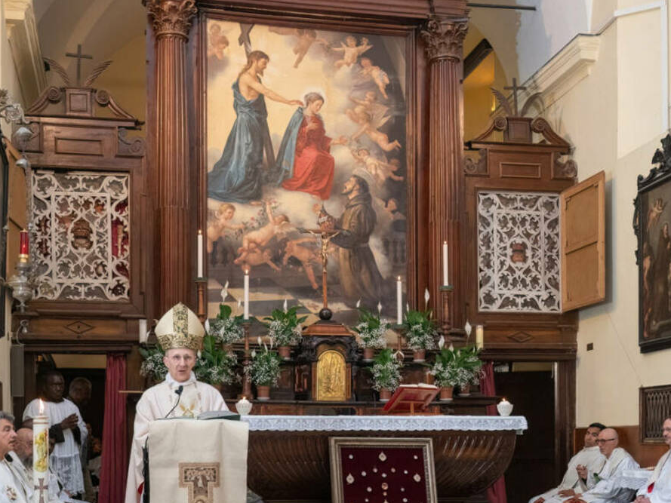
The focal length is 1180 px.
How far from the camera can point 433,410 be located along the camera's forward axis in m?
11.2

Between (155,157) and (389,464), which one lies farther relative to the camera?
(155,157)

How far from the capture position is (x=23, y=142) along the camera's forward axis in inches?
468

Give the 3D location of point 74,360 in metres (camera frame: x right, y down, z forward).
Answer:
(-3.78, 1.57, 16.98)

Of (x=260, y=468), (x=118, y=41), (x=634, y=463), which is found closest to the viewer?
(x=260, y=468)

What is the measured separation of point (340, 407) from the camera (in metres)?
11.1

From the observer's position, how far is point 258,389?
437 inches

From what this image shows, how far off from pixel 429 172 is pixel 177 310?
181 inches

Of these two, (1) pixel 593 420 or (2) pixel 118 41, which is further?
(2) pixel 118 41

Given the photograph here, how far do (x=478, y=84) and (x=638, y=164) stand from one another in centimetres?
827

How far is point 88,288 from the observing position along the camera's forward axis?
39.1 ft

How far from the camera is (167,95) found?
39.7 ft

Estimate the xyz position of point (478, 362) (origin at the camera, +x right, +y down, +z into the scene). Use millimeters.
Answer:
(1401, 1084, 11495)

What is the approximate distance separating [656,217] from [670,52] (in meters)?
1.90

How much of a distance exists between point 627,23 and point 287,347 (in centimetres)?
493

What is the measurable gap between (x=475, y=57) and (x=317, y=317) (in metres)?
7.65

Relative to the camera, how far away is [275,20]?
1277cm

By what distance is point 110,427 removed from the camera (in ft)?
38.0

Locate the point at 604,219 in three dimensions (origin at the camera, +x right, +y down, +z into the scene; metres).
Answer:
(2.79, -0.33, 12.22)

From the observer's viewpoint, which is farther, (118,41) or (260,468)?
(118,41)

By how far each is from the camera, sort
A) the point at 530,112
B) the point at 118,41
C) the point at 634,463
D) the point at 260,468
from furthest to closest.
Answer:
the point at 118,41
the point at 530,112
the point at 634,463
the point at 260,468

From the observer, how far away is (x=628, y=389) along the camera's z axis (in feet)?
38.6

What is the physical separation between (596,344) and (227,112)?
463 centimetres
